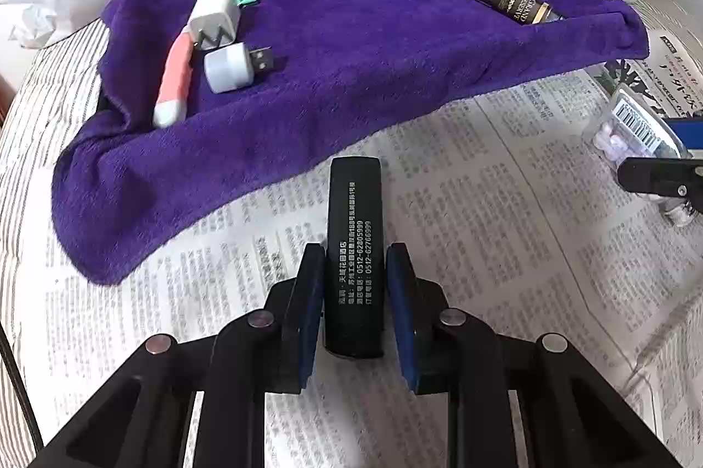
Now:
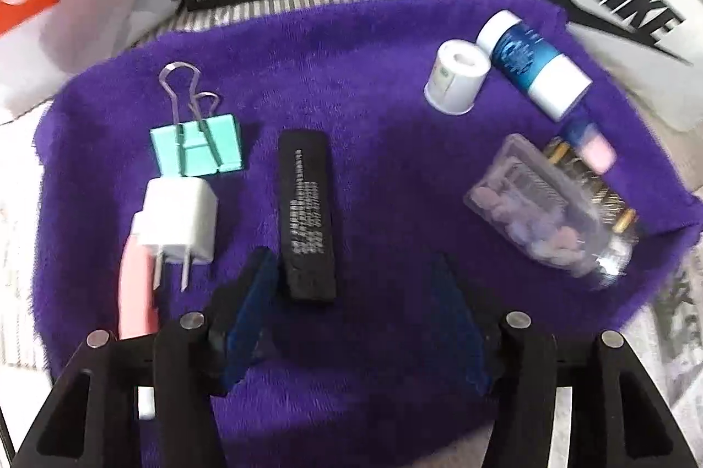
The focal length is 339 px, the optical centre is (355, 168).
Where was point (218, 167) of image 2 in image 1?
[241, 1]
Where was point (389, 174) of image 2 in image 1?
out of view
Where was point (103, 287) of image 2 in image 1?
[152, 67]
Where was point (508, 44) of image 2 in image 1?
out of view
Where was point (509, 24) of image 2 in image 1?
out of view
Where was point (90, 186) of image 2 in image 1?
[149, 24]
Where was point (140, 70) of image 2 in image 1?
out of view
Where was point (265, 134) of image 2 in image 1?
out of view
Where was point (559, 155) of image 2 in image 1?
out of view
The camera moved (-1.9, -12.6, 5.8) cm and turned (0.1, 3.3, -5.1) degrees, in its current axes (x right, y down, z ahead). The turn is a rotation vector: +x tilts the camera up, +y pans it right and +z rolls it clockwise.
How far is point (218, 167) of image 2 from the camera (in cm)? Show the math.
Match in image 1: (241, 1)
Lens distortion: too large to triangulate
Estimated depth ~ 14.9 cm
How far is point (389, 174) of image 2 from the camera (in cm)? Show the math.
Match in image 1: out of view, so can't triangulate
Estimated depth ~ 16.1 cm
